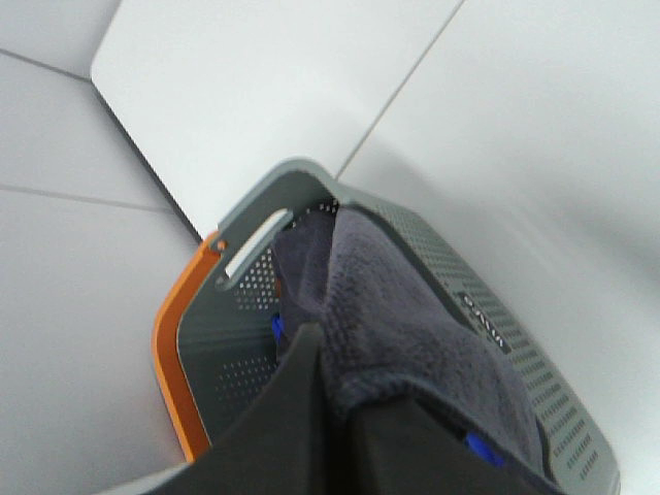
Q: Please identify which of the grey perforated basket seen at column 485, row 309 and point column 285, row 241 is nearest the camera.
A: the grey perforated basket seen at column 485, row 309
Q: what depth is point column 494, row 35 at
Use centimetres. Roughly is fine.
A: 53 cm
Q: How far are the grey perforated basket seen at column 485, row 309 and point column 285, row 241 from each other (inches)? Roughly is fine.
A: 8 in
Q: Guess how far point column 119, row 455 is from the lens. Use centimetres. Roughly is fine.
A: 44 cm
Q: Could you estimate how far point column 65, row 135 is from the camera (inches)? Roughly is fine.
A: 31 in
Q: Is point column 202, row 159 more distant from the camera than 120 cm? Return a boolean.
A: false
